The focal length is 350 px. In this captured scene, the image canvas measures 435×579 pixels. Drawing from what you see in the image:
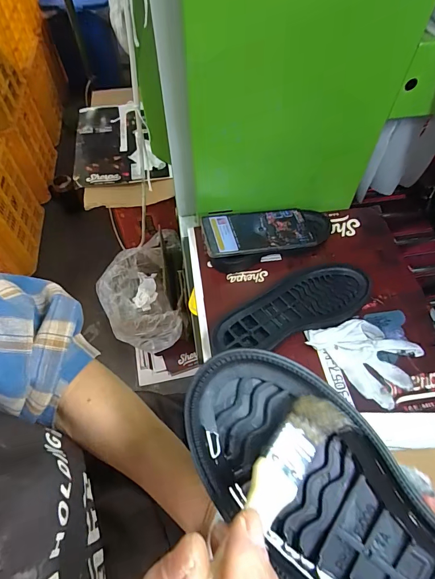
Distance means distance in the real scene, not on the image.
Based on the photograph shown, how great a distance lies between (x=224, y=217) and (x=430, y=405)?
0.371m

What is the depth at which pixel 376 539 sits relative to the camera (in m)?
0.190

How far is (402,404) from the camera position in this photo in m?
0.425

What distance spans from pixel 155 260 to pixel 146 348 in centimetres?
34.6

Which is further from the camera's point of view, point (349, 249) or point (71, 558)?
point (349, 249)

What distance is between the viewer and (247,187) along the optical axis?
0.545 metres

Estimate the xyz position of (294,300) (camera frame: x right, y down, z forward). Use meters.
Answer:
(0.109, 0.015, 0.497)

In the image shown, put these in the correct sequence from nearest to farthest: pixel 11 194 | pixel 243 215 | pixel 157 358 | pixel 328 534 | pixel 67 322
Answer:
1. pixel 328 534
2. pixel 67 322
3. pixel 243 215
4. pixel 157 358
5. pixel 11 194

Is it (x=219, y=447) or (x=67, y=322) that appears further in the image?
(x=67, y=322)

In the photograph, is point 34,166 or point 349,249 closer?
point 349,249

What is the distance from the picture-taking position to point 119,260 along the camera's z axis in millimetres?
1267

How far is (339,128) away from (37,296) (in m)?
0.441

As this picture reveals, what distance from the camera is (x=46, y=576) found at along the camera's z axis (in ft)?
0.596

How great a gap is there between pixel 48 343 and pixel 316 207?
18.20 inches

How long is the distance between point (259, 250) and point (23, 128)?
154.2 cm

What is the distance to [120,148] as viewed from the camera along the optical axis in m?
1.326

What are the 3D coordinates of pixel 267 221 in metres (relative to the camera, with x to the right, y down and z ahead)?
(0.079, -0.107, 0.547)

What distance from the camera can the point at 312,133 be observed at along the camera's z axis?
490mm

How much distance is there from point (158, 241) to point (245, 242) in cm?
84.1

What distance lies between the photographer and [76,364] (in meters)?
0.302

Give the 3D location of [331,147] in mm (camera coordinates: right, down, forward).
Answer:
(165, -207, 506)

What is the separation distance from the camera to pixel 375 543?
18.9cm

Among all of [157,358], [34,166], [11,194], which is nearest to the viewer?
[157,358]
